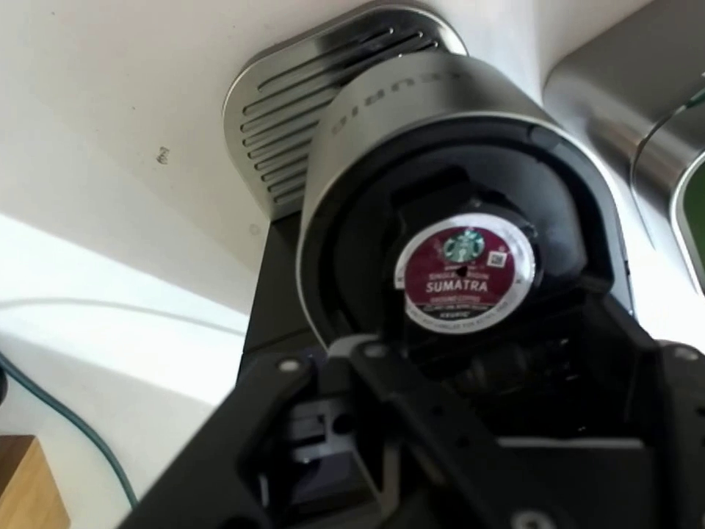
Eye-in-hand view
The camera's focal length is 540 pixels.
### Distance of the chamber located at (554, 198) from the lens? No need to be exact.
19 cm

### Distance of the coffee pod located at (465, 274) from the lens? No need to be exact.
19 cm

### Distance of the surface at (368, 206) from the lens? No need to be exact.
18 cm

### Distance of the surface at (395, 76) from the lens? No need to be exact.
21 cm

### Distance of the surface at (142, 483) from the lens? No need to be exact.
70 cm

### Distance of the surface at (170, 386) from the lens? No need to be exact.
62 cm

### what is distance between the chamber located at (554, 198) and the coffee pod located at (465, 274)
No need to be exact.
4 cm

